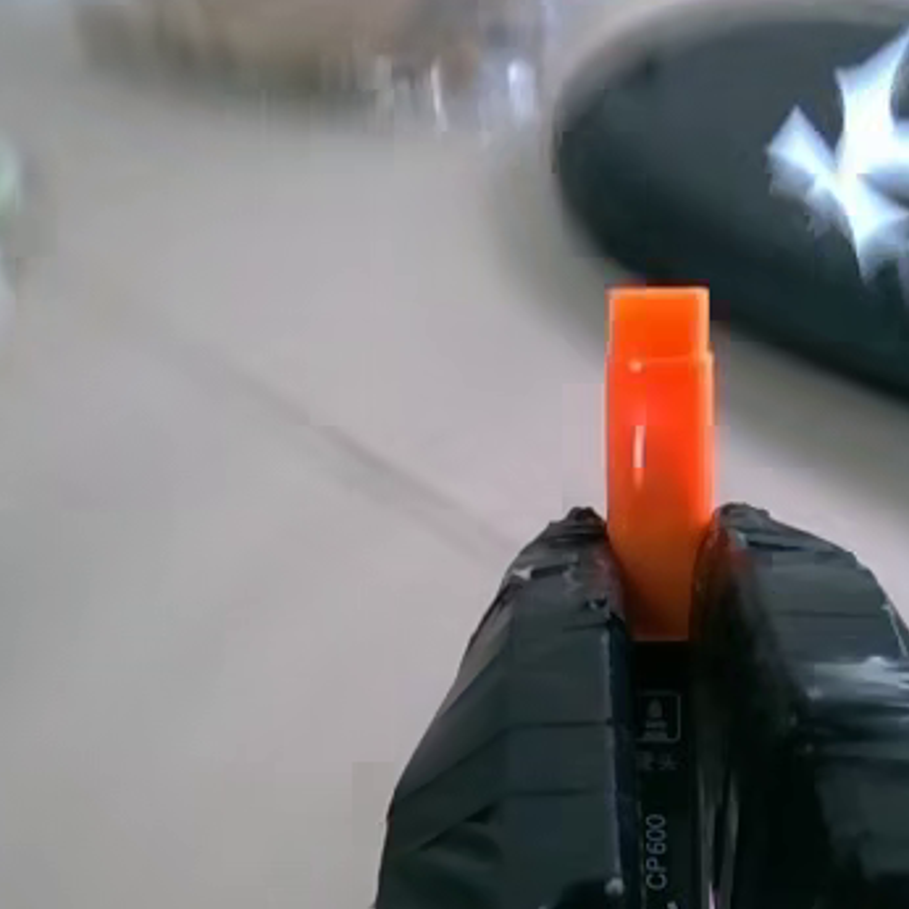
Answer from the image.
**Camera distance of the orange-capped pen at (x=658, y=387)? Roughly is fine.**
0.09 m

